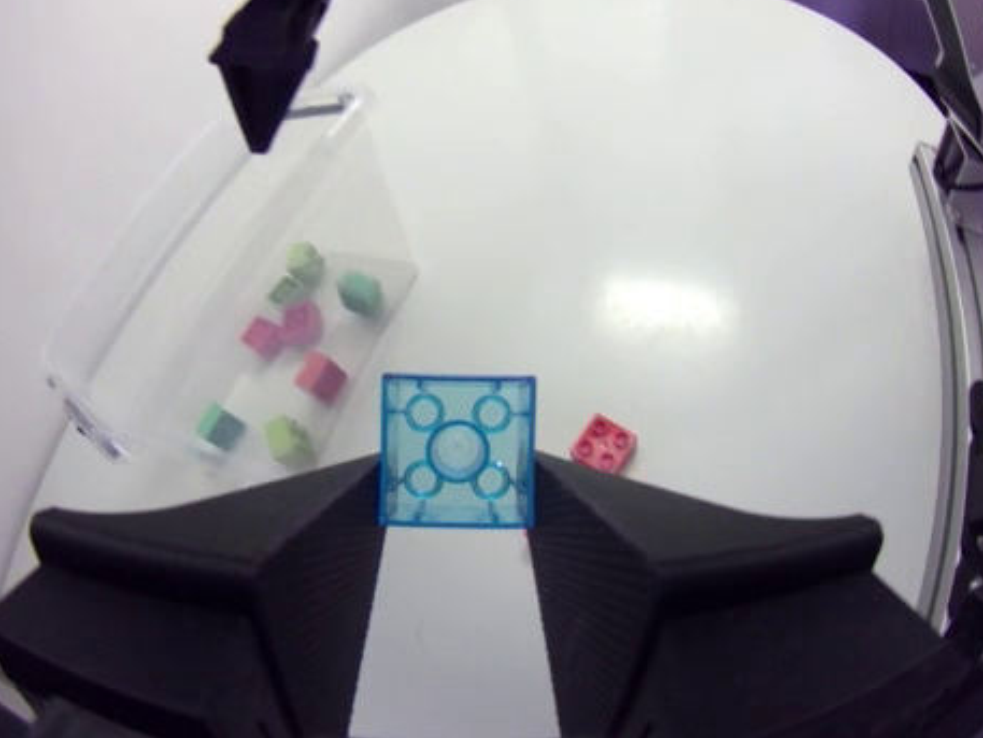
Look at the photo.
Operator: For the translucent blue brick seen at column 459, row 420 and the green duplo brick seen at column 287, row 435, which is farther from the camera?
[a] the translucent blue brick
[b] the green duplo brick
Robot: [b]
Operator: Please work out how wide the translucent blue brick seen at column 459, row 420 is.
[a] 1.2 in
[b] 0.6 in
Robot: [a]
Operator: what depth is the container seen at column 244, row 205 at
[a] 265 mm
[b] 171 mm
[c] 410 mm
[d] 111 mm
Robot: [c]
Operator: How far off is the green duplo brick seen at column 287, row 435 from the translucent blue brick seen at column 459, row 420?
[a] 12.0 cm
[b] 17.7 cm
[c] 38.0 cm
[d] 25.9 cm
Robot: [d]
